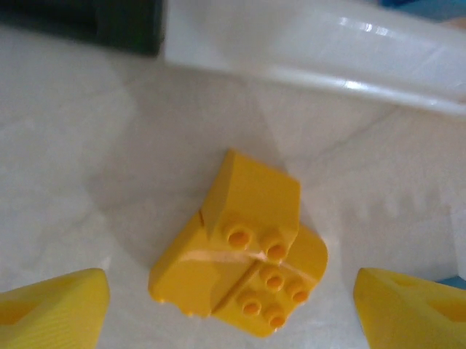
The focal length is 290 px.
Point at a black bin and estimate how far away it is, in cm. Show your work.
Location: (80, 22)
Edges: (20, 28), (164, 28)
Span in the image = 164 − 20 = 144 px
True span ≈ 3.6 cm
Depth = focal length × true span ÷ span in the image = 290 × 3.6 ÷ 144 = 7.2 cm
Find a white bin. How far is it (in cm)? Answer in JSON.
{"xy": [313, 51], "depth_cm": 7.8}
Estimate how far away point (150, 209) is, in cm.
12.5
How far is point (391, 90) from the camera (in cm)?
9.2
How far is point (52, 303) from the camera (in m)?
0.067
